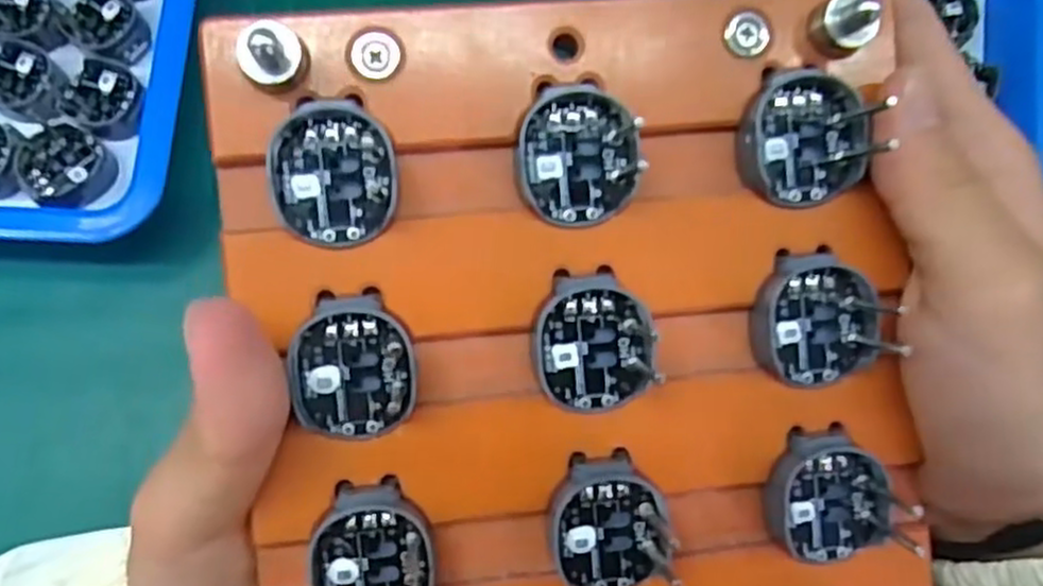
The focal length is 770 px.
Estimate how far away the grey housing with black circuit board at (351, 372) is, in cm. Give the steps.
Endpoints: (368, 288), (368, 437)
Real span ≈ 3.1 cm
Span in the image = 437 − 288 = 149 px
Depth = focal length × real span / span in the image = 770 × 3.1 / 149 = 16.0 cm
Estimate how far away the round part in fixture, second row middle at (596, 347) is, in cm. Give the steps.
Endpoints: (600, 266), (600, 411)
Real span ≈ 3.2 cm
Span in the image = 411 − 266 = 145 px
Depth = focal length × real span / span in the image = 770 × 3.2 / 145 = 17.0 cm
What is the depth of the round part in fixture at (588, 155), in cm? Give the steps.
Endpoints: (580, 83), (580, 227)
Real span ≈ 3.1 cm
Span in the image = 227 − 83 = 144 px
Depth = focal length × real span / span in the image = 770 × 3.1 / 144 = 16.6 cm
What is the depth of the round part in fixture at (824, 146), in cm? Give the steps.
Endpoints: (736, 143), (894, 144)
Real span ≈ 3.6 cm
Span in the image = √((894 − 736)² + (144 − 143)²) = 158 px
Depth = focal length × real span / span in the image = 770 × 3.6 / 158 = 17.5 cm
